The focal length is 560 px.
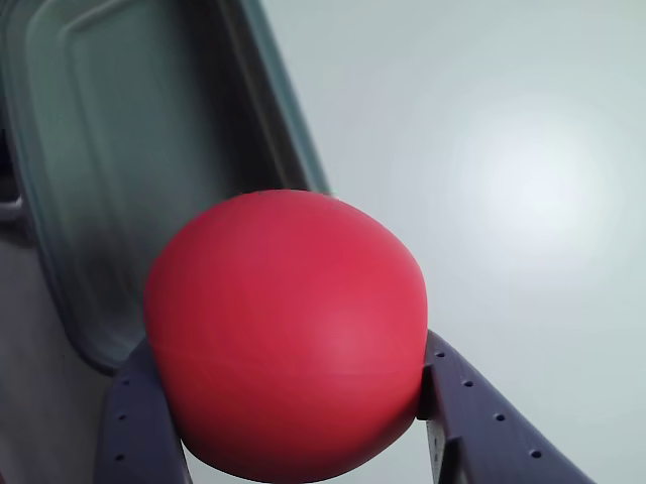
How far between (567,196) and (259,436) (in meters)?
0.213

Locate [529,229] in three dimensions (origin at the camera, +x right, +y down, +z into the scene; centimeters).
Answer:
(8.1, -0.5, 26.0)

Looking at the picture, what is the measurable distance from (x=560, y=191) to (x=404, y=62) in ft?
0.330

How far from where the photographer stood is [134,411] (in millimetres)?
93

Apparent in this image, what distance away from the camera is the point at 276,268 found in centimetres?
10.0

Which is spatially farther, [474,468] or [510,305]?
[510,305]

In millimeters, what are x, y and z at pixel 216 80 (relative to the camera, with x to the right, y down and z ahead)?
(-71, -77, 252)

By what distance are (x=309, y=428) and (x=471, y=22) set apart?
0.755ft

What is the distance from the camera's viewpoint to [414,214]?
26.1cm

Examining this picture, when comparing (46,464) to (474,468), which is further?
(46,464)

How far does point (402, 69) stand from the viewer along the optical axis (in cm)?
26.1

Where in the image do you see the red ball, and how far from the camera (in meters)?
[286, 334], 0.095 meters

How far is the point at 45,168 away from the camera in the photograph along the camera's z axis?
0.691 ft

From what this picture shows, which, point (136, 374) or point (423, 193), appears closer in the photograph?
point (136, 374)

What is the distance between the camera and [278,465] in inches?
3.88

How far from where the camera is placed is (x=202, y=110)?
25.5cm

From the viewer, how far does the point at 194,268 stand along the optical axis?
10.2cm

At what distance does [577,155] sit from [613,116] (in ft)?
0.109

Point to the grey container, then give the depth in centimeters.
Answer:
(130, 170), 25.5 centimeters
